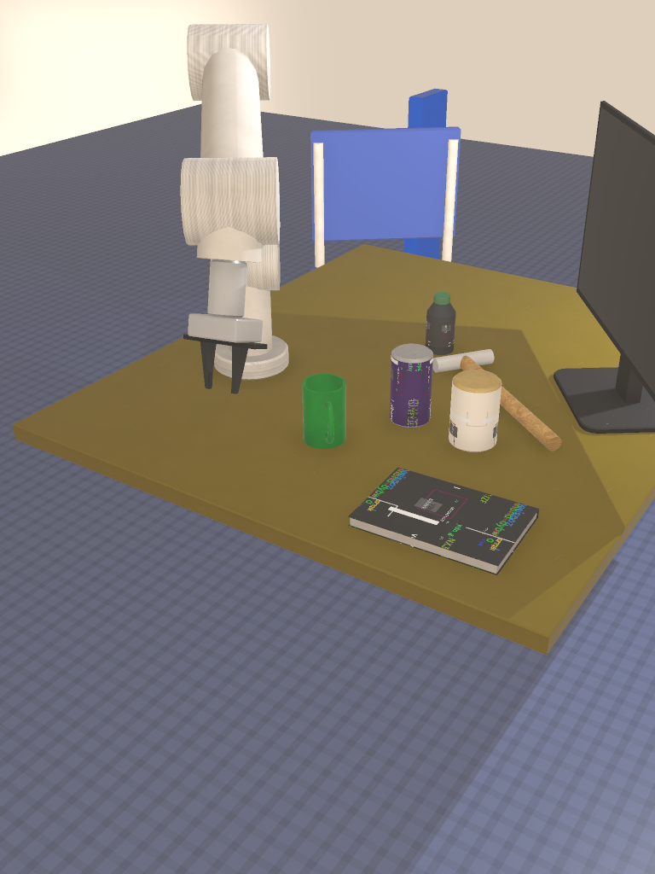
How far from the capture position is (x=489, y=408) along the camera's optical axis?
144.6 cm

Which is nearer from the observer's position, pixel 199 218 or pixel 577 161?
pixel 199 218

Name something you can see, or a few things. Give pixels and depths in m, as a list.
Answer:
- can (474,410): 1.444 m

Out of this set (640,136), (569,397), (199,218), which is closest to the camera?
(199,218)

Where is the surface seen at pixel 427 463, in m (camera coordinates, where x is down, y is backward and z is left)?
(0.040, -1.458, -0.151)

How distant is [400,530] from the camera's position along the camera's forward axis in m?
1.283

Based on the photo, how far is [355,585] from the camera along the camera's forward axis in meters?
2.298

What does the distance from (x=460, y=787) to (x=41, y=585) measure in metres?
1.104

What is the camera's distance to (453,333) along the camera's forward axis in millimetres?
1783

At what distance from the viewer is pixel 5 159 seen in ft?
19.345

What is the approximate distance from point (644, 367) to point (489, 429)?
0.847 feet

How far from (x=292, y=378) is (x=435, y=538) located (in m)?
0.545

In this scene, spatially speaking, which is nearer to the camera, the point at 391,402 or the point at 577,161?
the point at 391,402

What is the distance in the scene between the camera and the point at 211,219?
1137 millimetres

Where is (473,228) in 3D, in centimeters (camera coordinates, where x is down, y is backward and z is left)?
(-100.2, -465.4, -70.3)

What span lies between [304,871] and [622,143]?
131.0 cm

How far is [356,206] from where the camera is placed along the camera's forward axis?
2.792m

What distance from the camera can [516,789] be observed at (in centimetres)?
178.1
